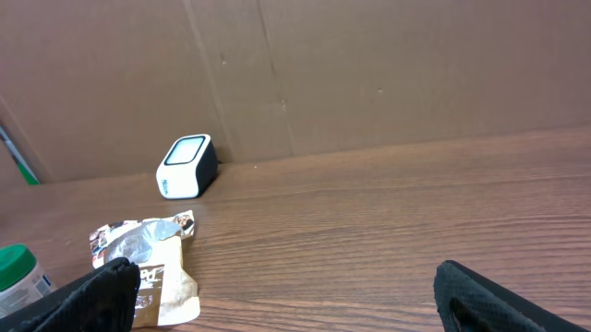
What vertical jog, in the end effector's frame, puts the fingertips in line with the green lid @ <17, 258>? 17.2 cm down
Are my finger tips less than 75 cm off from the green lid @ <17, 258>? Yes
